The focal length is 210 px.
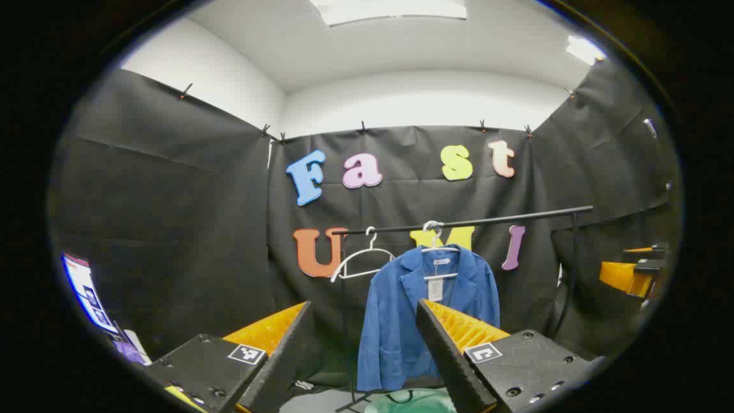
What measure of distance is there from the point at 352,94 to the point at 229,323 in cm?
227.2

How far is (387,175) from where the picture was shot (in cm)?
108.7

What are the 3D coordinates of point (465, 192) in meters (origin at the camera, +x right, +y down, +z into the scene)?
(0.530, -0.091, 1.014)

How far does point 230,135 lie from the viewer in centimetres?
85.9

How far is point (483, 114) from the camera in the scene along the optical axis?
55.71 inches

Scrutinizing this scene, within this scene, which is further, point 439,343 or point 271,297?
point 271,297

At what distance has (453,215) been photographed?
991 millimetres

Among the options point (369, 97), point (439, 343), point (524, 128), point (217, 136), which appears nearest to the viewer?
point (439, 343)

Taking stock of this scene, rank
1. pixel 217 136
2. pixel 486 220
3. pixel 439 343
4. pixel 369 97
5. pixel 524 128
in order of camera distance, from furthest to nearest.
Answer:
pixel 369 97 → pixel 524 128 → pixel 217 136 → pixel 486 220 → pixel 439 343

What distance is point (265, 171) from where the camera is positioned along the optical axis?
1.076 metres

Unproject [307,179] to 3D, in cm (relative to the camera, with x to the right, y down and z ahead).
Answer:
(-33.9, -17.5, 111.8)

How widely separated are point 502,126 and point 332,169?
1.186 meters

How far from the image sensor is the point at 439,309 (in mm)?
127

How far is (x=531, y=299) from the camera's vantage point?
2.429ft

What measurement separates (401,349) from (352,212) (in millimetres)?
765

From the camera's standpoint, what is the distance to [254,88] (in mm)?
1485

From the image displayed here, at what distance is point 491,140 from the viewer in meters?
1.024

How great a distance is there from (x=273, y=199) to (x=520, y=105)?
7.633 feet

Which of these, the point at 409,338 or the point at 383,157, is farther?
the point at 383,157

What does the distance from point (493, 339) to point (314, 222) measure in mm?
1063

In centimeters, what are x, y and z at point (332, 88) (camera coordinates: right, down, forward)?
(-37.2, -145.4, 187.3)

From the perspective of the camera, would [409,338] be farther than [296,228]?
No

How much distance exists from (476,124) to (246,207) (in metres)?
1.474
